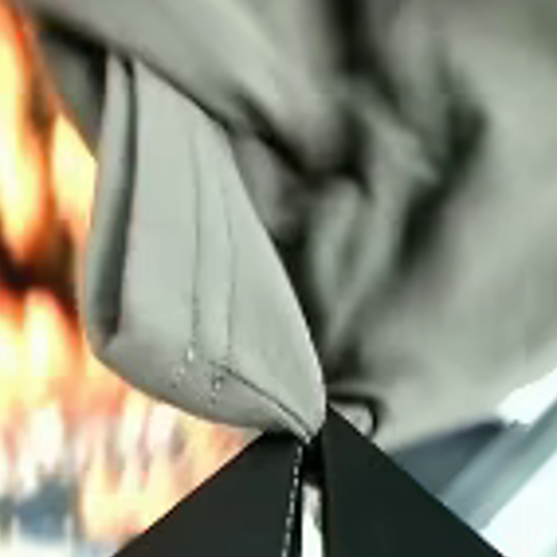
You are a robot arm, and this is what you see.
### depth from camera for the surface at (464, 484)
approximately 0.498 metres

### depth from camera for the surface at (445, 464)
approximately 0.487 metres

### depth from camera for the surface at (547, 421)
approximately 0.537 metres

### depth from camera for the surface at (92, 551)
approximately 0.360 metres

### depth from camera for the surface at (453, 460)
approximately 0.491 metres

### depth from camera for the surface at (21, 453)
approximately 0.339 metres

